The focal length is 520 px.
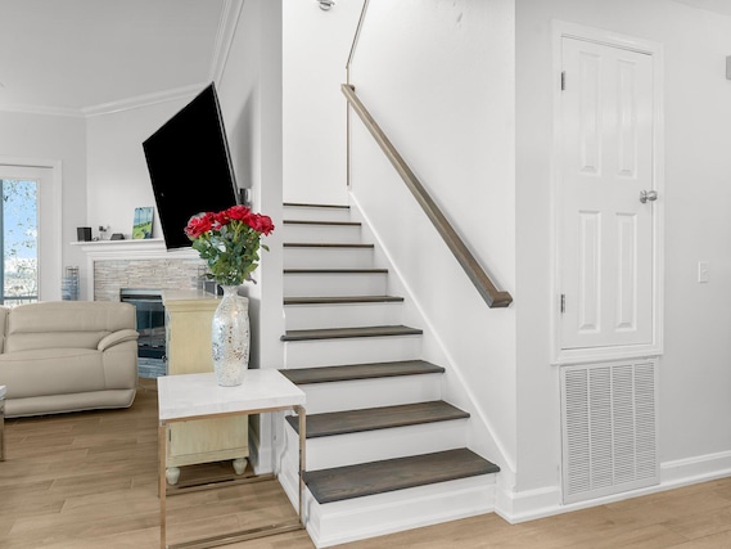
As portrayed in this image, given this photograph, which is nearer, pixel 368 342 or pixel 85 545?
pixel 85 545

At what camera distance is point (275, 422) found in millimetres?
2734

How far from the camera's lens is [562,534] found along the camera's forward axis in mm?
2197

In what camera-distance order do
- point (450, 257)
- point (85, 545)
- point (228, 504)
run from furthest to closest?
point (450, 257), point (228, 504), point (85, 545)

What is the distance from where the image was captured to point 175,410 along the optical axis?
1.95 m

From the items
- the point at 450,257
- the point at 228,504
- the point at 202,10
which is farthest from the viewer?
the point at 202,10

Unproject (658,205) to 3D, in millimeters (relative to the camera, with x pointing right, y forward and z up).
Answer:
(1467, 2645, 348)

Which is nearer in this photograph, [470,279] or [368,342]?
[470,279]

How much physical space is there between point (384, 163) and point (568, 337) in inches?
78.3

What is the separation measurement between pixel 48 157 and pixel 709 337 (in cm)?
619

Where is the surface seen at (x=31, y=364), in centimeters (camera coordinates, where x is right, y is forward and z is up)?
(-242, 370, -65)

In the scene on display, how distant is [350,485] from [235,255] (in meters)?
1.11

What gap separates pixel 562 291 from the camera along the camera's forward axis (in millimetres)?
2418

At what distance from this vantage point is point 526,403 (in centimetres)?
235

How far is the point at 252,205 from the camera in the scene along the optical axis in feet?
10.1

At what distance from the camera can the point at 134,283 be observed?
5381 millimetres

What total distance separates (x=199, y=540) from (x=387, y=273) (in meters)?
2.14

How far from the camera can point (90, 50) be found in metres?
4.24

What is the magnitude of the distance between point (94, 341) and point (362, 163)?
2.62m

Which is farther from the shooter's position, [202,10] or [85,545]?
[202,10]

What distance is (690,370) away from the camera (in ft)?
9.13

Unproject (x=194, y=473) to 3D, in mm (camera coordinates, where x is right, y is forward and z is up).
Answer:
(-920, 2766, -1071)

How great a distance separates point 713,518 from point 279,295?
7.53 feet
